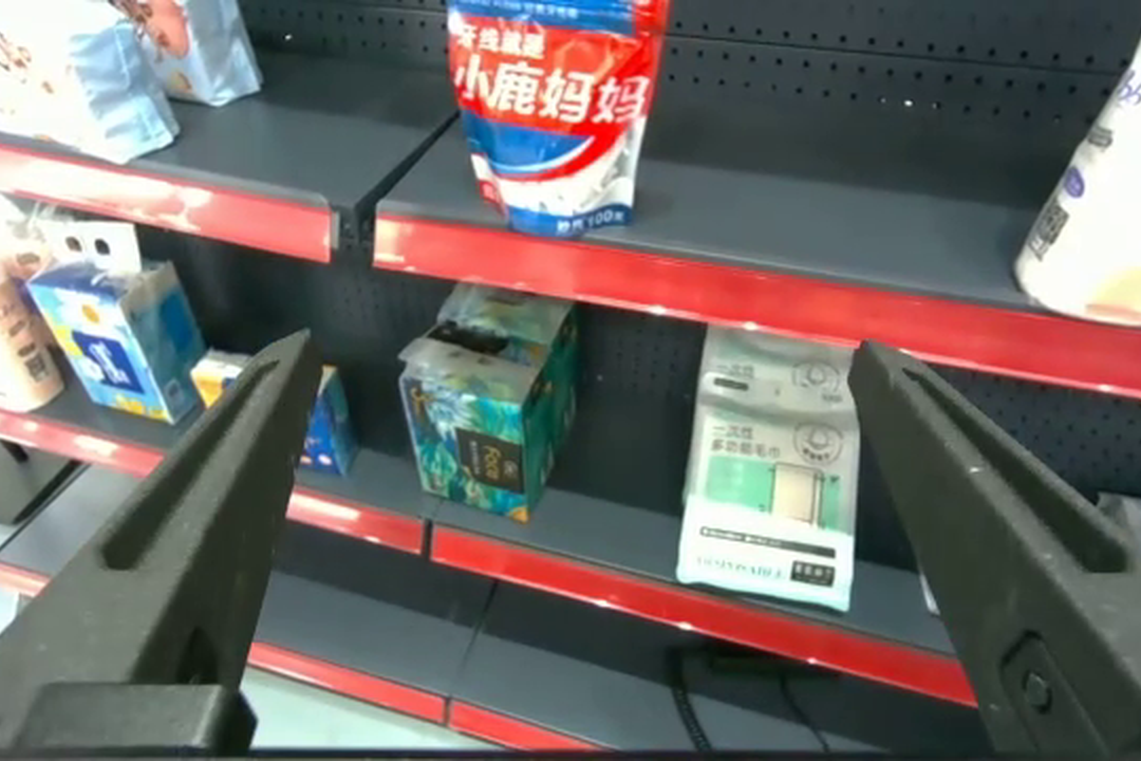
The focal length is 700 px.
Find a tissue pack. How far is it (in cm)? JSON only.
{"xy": [119, 313], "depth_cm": 74.9}
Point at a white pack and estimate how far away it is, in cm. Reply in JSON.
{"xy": [772, 483], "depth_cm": 71.1}
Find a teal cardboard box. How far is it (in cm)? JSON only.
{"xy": [489, 377], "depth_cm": 65.6}
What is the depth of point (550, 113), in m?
0.437
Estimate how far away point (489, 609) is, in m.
1.041
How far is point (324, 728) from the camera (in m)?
0.997
